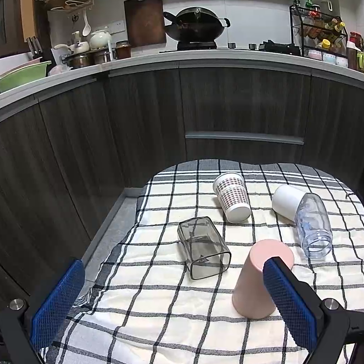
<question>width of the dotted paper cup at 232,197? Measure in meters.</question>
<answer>0.063 meters</answer>
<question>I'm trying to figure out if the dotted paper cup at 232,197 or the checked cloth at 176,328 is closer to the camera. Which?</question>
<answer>The checked cloth</answer>
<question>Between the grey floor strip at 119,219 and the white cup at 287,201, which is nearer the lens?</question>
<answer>The white cup</answer>
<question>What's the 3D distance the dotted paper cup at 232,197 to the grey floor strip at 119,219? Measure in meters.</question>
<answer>0.905 meters</answer>
